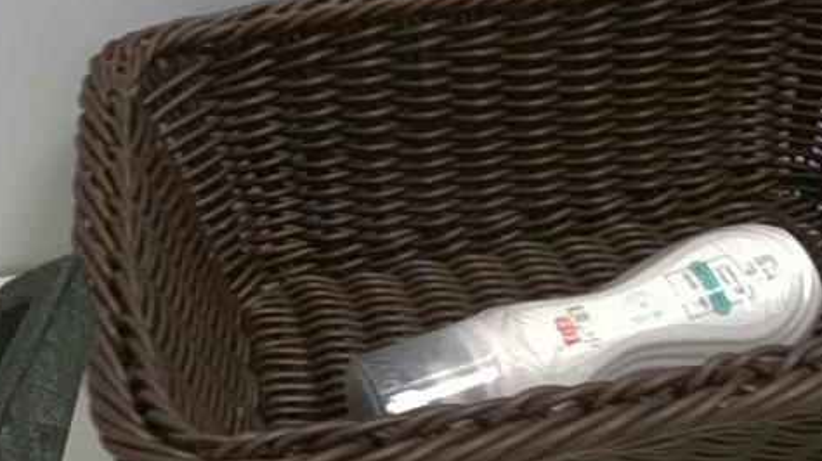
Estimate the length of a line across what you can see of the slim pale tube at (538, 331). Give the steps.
Physical span ≈ 15.2 cm
Edge pixels: (350, 371), (820, 273)
Span in the image = √((820 − 350)² + (371 − 273)²) = 480 px
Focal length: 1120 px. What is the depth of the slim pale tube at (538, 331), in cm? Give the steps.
Distance = focal length × physical span / span in the image = 1120 × 15.2 / 480 = 35.5 cm
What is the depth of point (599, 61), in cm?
39.7
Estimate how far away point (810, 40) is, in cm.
40.6
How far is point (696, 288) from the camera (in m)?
0.344
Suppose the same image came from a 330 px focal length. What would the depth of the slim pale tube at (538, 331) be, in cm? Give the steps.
Distance = focal length × physical span / span in the image = 330 × 15.2 / 480 = 10.4 cm
